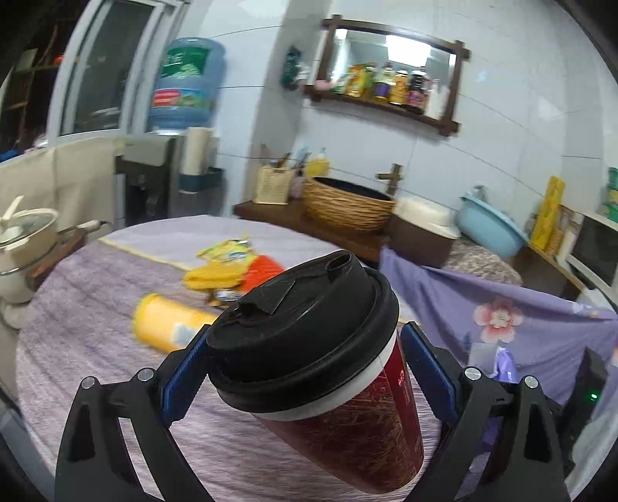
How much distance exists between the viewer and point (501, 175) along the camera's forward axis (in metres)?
0.85

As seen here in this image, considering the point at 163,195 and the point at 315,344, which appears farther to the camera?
the point at 163,195

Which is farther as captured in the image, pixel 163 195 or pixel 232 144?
pixel 232 144

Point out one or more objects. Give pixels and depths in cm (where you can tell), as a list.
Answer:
- red cup [348,421]: 7.6 cm
- bench [97,340]

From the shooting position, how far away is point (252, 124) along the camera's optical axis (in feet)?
2.58

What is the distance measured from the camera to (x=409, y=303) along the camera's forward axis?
71.2 cm

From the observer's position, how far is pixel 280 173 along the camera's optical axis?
36.14 inches

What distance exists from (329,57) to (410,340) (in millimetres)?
1337

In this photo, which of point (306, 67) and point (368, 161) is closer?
point (306, 67)

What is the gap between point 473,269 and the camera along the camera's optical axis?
648 mm

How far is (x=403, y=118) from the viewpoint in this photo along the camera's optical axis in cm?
93.4

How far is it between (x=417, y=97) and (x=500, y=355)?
1041 millimetres

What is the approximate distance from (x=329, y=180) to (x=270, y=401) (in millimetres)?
1036

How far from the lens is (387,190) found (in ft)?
3.37

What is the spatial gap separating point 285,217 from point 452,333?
27.33 inches

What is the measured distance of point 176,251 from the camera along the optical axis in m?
0.47

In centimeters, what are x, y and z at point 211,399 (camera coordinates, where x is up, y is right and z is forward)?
(-16.0, -11.2, 22.1)

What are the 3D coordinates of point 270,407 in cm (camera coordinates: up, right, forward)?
(-5.2, -1.4, 7.0)
